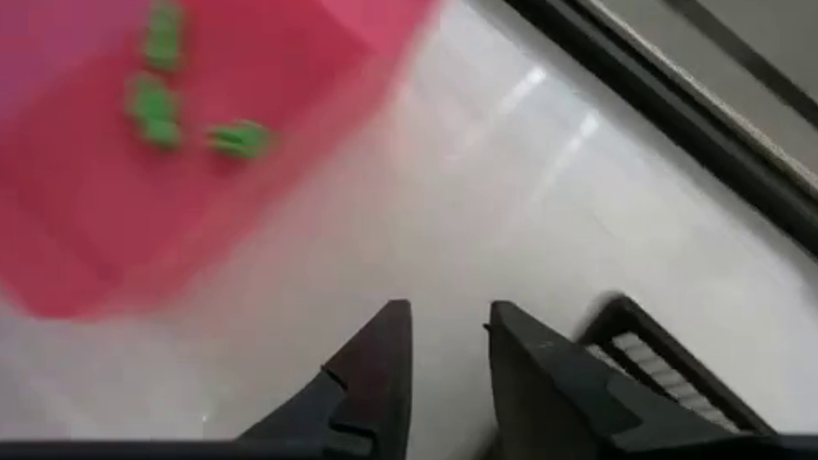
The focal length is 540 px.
remaining gripper advance to the pink bin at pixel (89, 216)? Use cm. Round it. Format: JSON Answer: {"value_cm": 12}
hmm, the pink bin... left of my hand or right? Format: JSON Answer: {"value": "left"}
